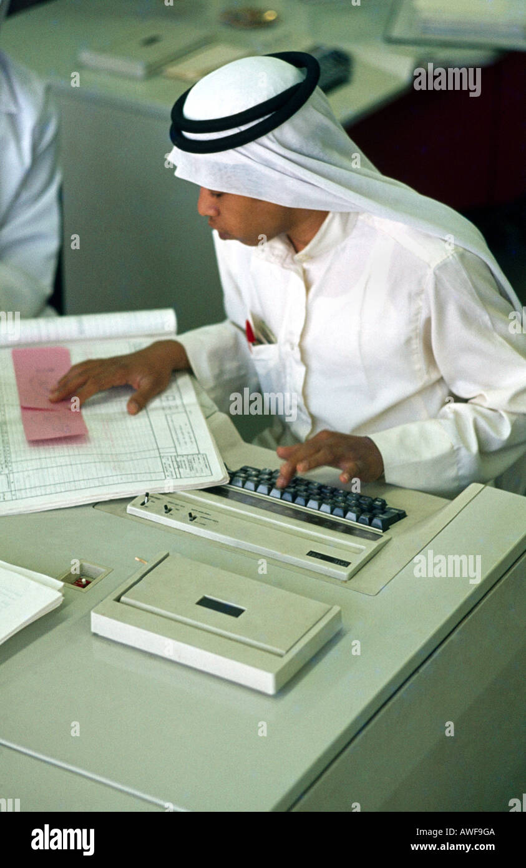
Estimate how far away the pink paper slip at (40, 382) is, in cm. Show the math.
Edges: (42, 347), (57, 442)
Real size ≈ 14.6 cm
Size in the image = √((57 - 42)² + (442 - 347)²) = 96 px
Focal length ≈ 1020 px
Distance = focal length · real size / size in the image = 1020 · 14.6 / 96 = 155.1 cm
